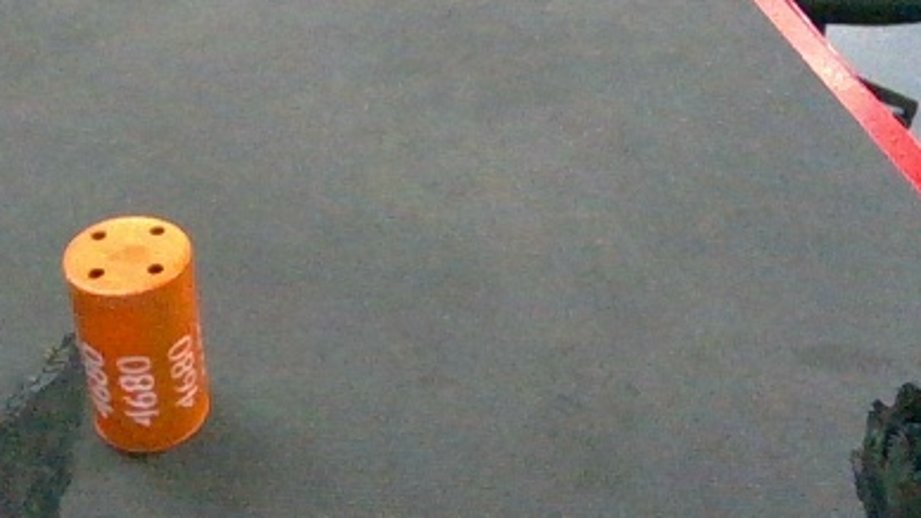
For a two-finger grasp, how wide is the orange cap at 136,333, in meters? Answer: Approximately 0.042 meters.
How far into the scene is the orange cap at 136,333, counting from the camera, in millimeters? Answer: Approximately 330 millimeters.
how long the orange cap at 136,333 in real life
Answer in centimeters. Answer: Approximately 9.0 centimeters.
